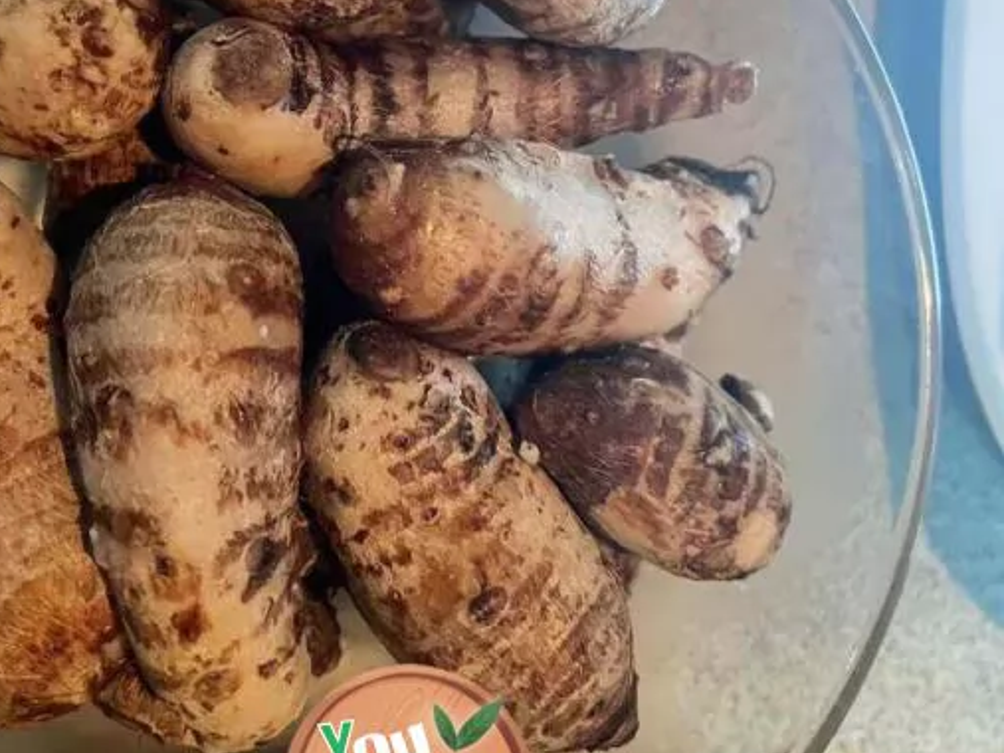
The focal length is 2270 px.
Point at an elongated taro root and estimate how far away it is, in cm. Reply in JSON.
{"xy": [412, 96], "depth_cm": 43.8}
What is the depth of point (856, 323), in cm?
49.9
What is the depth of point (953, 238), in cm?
52.6
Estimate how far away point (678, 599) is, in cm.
47.3
